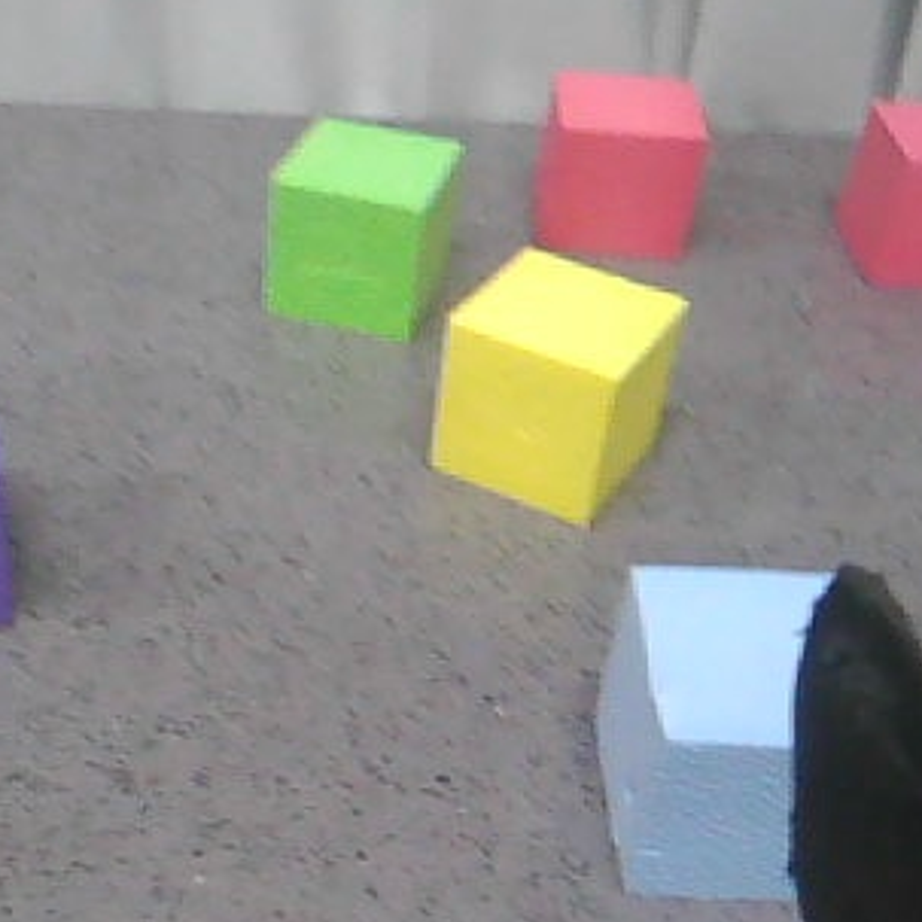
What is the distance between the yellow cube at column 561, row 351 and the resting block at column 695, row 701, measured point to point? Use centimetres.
about 14.5 centimetres
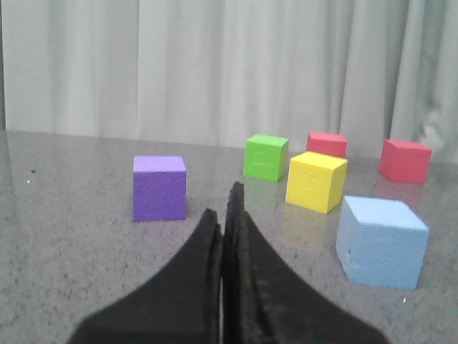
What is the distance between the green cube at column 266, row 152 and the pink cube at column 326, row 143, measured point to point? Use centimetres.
about 12.7 centimetres
